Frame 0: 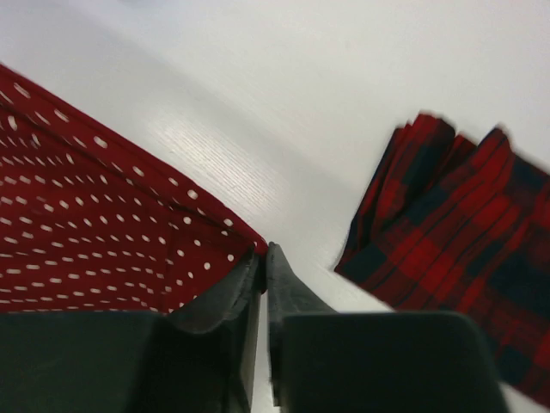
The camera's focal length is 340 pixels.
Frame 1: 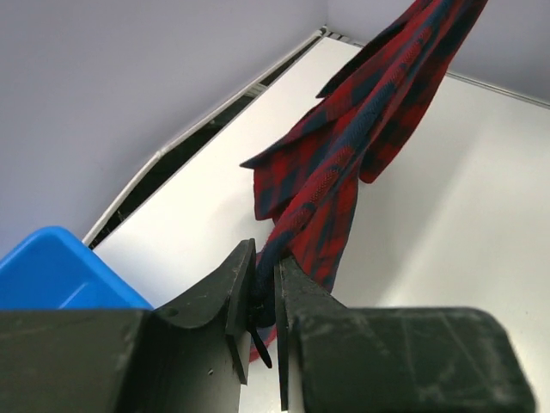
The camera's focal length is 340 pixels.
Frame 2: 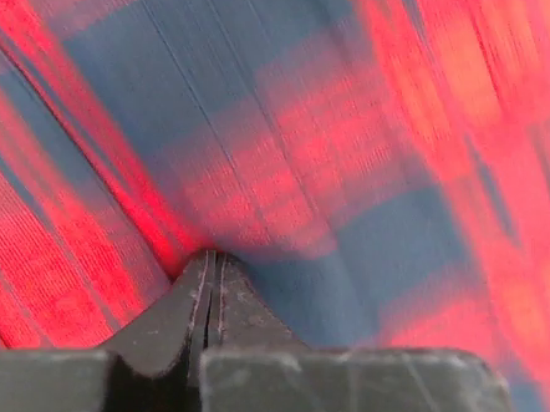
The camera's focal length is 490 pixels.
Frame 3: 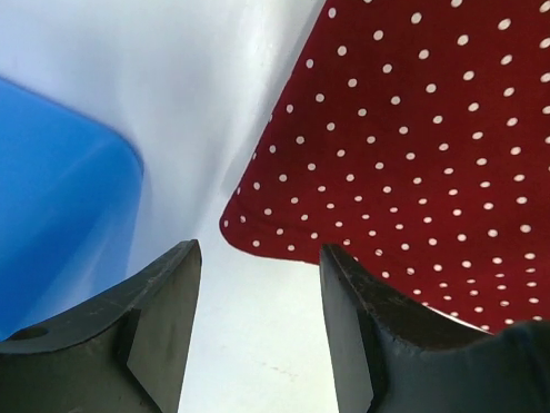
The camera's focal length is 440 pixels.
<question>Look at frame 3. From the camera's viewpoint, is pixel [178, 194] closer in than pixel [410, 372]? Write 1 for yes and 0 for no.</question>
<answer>0</answer>
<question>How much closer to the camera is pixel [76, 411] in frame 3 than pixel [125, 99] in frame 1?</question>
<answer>20.5 inches</answer>
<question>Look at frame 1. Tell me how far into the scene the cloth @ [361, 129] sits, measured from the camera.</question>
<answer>About 8.4 inches</answer>
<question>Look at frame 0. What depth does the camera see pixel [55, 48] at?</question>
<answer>About 16.7 inches</answer>
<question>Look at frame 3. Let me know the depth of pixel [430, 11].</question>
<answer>About 5.5 inches</answer>
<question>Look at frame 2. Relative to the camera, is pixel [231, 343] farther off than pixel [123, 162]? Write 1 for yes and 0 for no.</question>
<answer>0</answer>
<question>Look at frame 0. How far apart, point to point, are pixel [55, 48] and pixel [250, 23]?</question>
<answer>About 9.8 inches</answer>
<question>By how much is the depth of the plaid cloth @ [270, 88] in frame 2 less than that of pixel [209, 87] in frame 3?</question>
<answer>2.2 inches</answer>
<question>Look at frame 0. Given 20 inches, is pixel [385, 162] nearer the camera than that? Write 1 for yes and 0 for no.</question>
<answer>1</answer>
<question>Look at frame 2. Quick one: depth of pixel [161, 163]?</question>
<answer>About 5.1 inches</answer>
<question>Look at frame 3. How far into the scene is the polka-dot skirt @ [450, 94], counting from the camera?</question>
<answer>About 6.0 inches</answer>
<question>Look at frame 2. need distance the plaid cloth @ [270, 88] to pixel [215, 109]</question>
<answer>About 0.6 inches</answer>
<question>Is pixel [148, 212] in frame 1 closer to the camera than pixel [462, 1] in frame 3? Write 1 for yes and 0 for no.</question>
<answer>0</answer>
